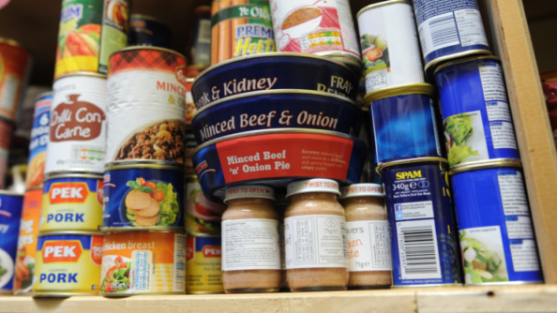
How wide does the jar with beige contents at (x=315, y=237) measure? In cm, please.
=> 4.5 centimetres
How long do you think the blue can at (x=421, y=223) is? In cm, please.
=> 9.4 centimetres
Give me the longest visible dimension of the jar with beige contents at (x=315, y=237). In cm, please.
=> 8.3 centimetres
